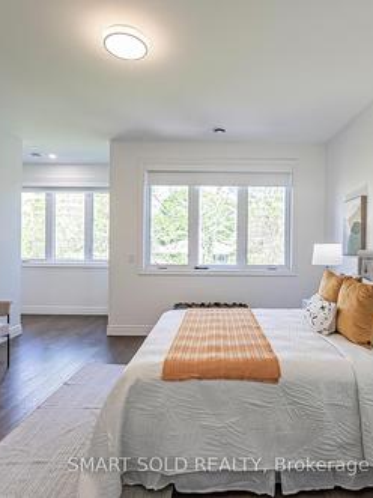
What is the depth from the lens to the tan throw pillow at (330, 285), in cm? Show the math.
Edge pixels: (334, 271), (325, 300)
Physical size across the view ≈ 24.8 cm
Size in pixels = sqrt((334 - 325)^2 + (300 - 271)^2) = 30 px
Focal length ≈ 350 px
Distance = focal length * physical size / size in pixels = 350 * 24.8 / 30 = 289.3 cm
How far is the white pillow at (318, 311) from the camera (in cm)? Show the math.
Edge pixels: (319, 295), (319, 333)
Physical size across the view ≈ 27.2 cm
Size in pixels = 333 - 295 = 38 px
Distance = focal length * physical size / size in pixels = 350 * 27.2 / 38 = 250.5 cm
